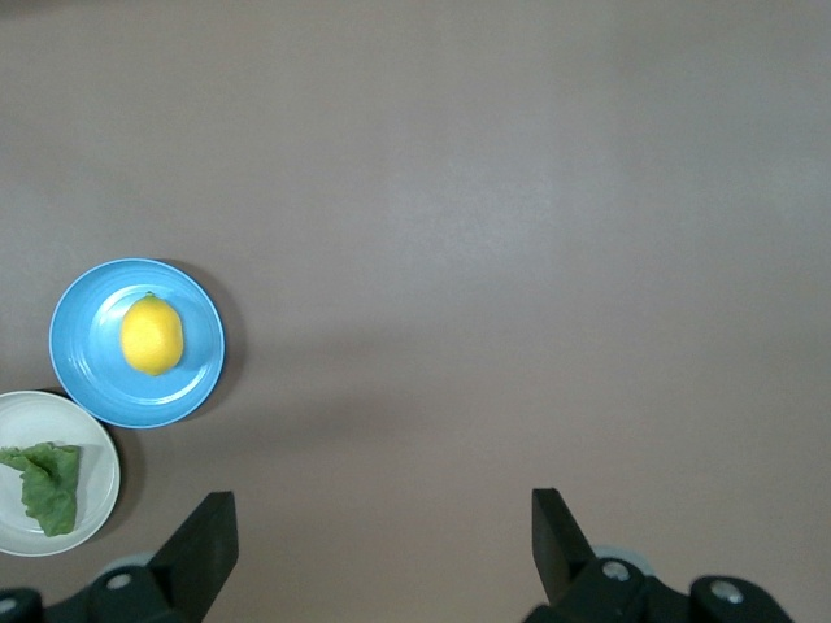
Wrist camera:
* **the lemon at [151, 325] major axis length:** 92 mm
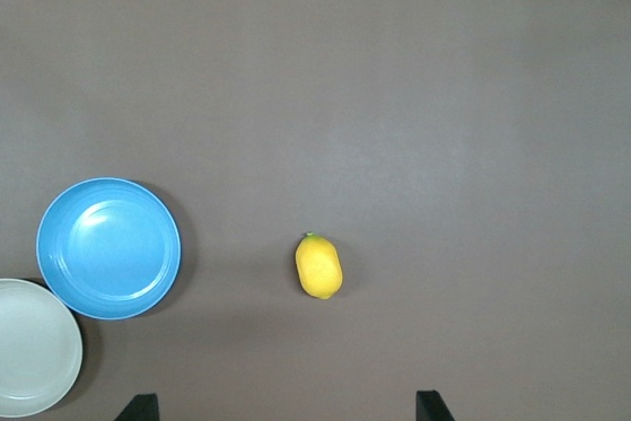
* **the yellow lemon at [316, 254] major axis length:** 90 mm
